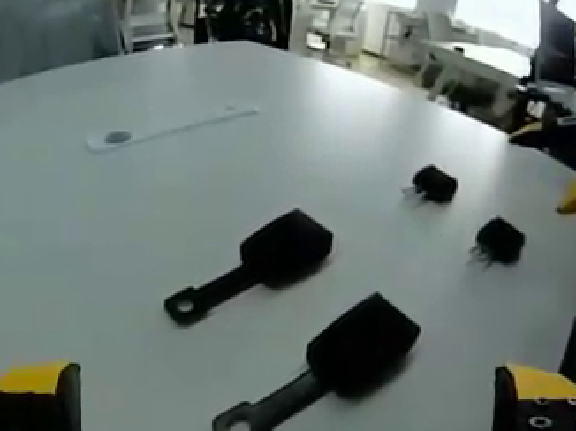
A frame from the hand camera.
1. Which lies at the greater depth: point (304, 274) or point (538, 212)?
Point (538, 212).
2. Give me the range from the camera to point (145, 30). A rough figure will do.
238 cm.
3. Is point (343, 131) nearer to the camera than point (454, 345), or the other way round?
Point (454, 345).
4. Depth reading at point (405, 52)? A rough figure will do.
398 cm.
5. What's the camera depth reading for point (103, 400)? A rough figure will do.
21 cm.
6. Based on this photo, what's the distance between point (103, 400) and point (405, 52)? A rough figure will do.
456 cm.
